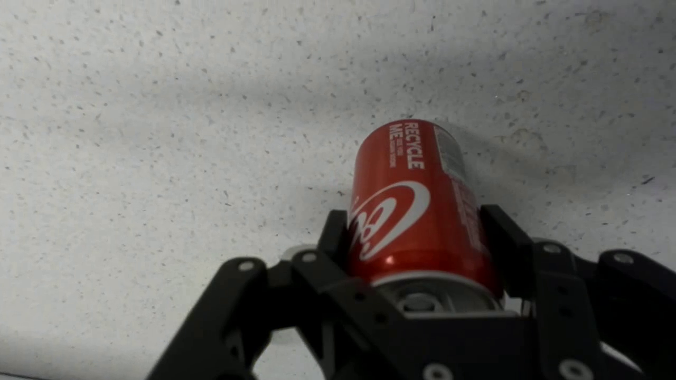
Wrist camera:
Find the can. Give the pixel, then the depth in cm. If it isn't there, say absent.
(412, 169), 15.6 centimetres
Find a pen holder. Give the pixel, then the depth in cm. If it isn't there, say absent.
absent
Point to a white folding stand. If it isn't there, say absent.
absent
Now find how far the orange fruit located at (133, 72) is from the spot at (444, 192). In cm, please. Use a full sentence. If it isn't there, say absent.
absent
